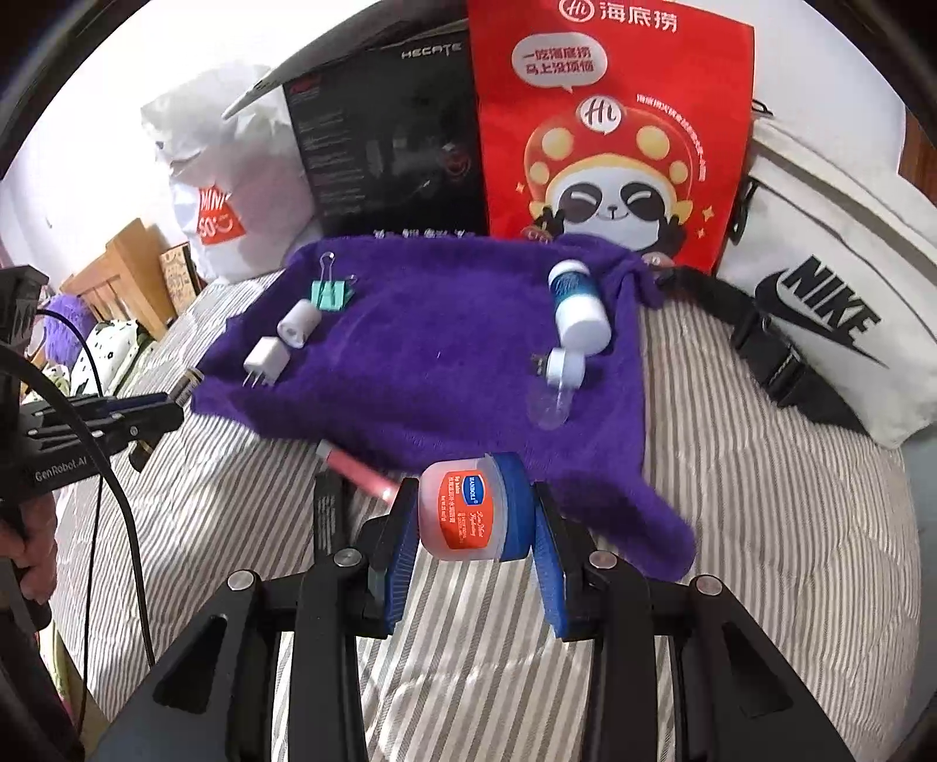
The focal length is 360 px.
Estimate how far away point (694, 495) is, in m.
0.181
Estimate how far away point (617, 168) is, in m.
0.236
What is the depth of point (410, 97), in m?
0.238
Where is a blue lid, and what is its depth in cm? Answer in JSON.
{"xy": [519, 493], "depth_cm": 10.8}
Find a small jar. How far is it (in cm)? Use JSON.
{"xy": [476, 503], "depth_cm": 10.7}
